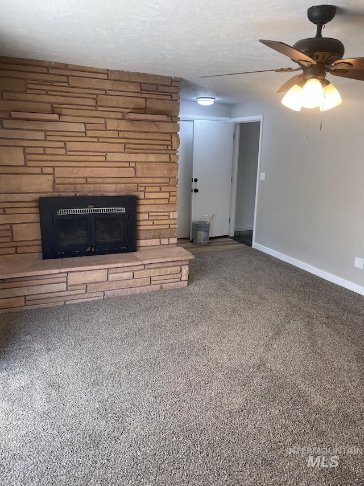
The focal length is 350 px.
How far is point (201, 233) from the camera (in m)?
5.78
